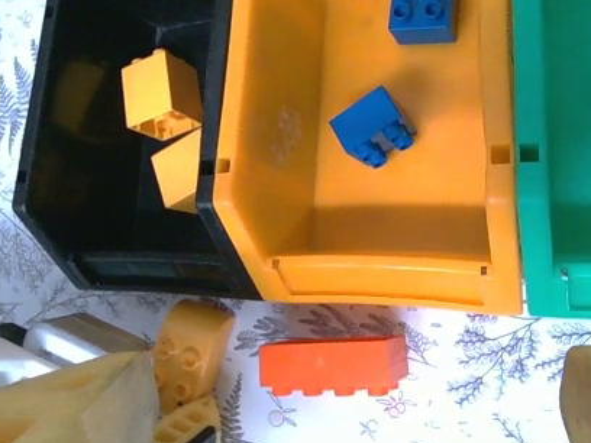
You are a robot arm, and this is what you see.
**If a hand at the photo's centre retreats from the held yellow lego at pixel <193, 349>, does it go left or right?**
right

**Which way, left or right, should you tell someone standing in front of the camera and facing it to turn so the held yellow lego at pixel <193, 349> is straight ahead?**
right

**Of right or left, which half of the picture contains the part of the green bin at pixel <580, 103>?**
right

